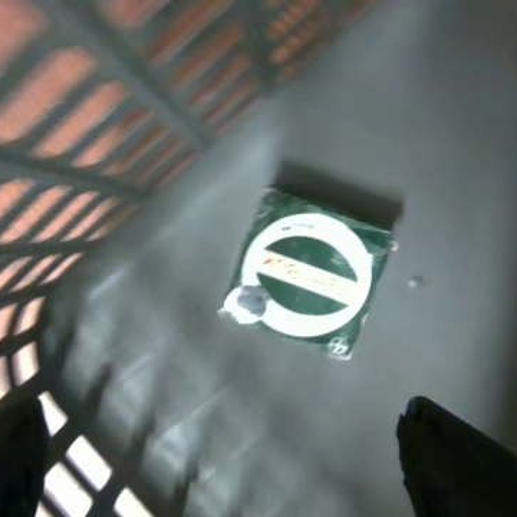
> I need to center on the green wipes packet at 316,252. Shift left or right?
right
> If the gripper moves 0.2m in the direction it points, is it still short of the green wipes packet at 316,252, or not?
nope
